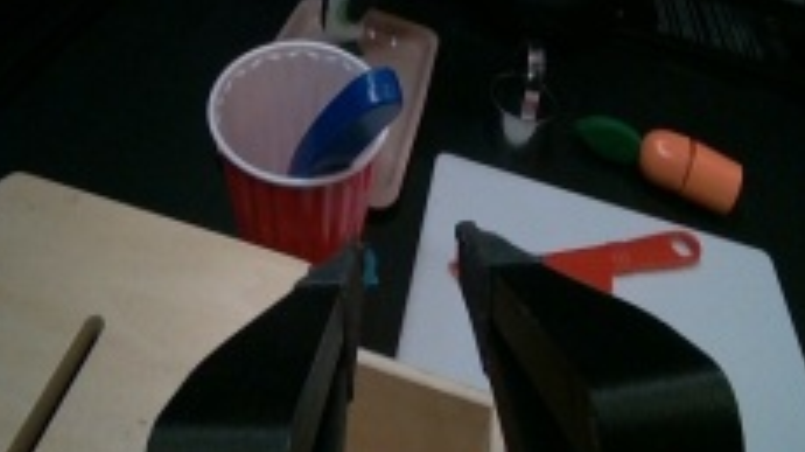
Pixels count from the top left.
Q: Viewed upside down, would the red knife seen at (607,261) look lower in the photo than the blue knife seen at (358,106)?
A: no
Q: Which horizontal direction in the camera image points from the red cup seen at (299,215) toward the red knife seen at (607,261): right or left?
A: right
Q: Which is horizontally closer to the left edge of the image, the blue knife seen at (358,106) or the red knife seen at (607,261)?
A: the blue knife
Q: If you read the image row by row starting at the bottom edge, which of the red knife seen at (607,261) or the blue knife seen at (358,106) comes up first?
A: the red knife
